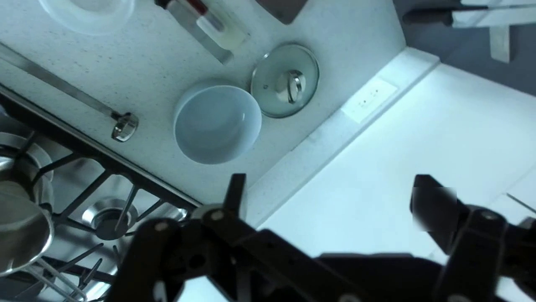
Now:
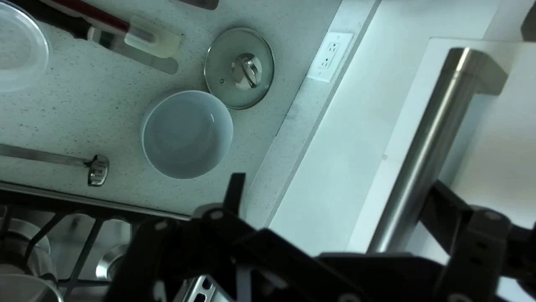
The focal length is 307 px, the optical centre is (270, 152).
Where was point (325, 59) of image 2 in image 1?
[363, 101]
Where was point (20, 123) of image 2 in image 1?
[75, 60]
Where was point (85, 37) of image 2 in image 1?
[164, 6]
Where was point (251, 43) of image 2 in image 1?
[304, 63]
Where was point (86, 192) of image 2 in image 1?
[105, 141]
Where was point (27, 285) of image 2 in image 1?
[23, 207]
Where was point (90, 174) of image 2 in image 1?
[116, 127]
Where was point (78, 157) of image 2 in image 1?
[112, 108]
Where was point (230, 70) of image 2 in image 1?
[276, 79]
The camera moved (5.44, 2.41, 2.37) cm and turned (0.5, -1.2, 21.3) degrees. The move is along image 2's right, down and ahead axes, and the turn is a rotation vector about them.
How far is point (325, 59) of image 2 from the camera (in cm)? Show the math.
Match in image 1: (363, 101)
Lens distortion: small
Without the rotation = (363, 101) rotated by (-0.5, 1.2, -21.3) degrees = (345, 72)
Parallax in x = 345 - 325 = 20 px
Pixels from centre = 345 - 270 = 75 px
Depth = (focal length * move right - pixels from centre * move ahead) / parallax = (307 * 5.44 - 75 * 2.37) / 20 = (1670.08 - 177.75) / 20 = 1492.33 / 20 = 74.6 cm
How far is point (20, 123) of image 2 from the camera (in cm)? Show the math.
Match in image 1: (75, 60)
Lens distortion: small
Without the rotation = (75, 60) rotated by (-0.5, 1.2, -21.3) degrees = (65, 139)
Parallax in x = 65 - 20 = 45 px
Pixels from centre = 65 - 270 = -205 px
Depth = (focal length * move right - pixels from centre * move ahead) / parallax = (307 * 5.44 - (-205) * 2.37) / 45 = (1670.08 - (-485.85)) / 45 = 2155.93 / 45 = 47.9 cm
